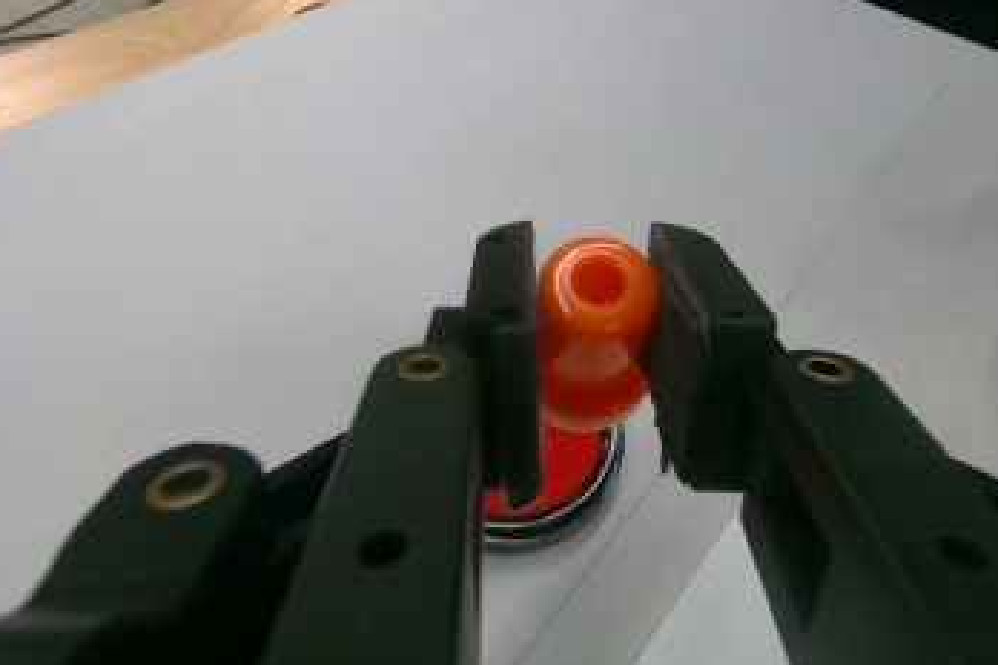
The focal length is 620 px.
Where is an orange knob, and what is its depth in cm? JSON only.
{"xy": [595, 276], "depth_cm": 9.7}
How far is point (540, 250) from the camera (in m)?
0.247
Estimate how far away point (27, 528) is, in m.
0.163
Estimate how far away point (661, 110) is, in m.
0.316
